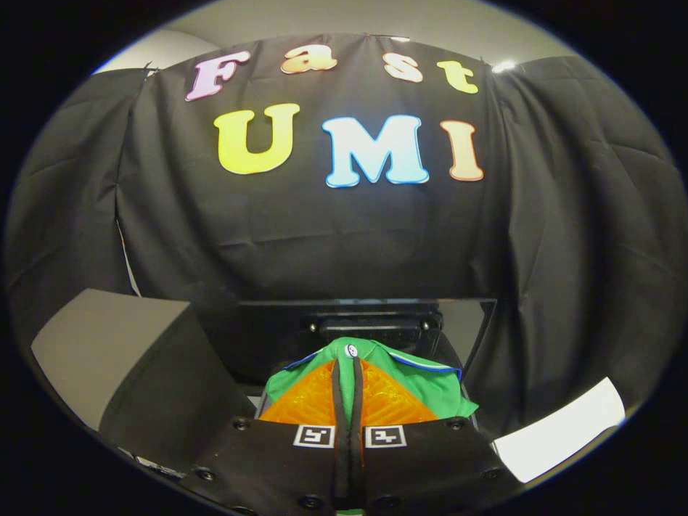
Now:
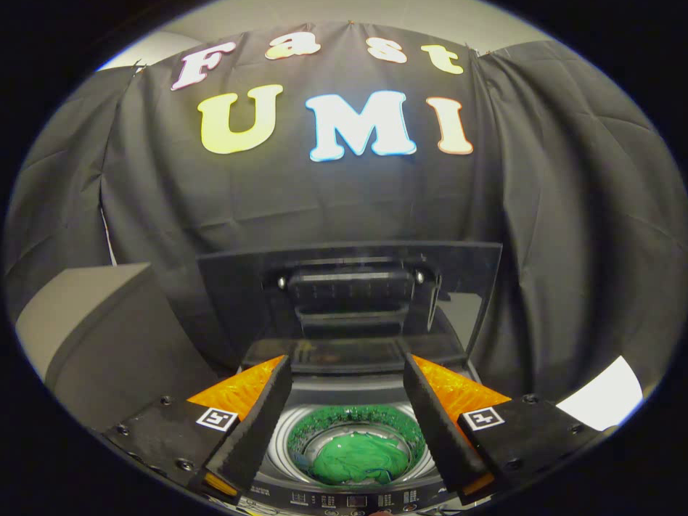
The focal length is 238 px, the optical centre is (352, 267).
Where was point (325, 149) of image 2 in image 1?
[341, 175]
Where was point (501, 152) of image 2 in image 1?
[510, 179]
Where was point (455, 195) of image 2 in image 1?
[463, 221]
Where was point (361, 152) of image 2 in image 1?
[376, 180]
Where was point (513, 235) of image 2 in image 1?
[515, 262]
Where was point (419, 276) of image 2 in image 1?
[425, 325]
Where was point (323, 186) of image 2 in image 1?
[338, 213]
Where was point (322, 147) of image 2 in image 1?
[338, 173]
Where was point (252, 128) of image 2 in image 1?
[269, 149]
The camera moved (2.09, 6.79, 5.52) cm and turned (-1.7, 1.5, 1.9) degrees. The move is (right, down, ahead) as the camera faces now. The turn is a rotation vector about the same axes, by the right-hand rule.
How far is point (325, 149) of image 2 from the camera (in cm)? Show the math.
In image 1: (341, 175)
Lens distortion: too large to triangulate
Depth ≈ 71.4 cm
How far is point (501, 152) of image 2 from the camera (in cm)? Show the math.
In image 1: (510, 179)
Lens distortion: too large to triangulate
Depth ≈ 69.1 cm
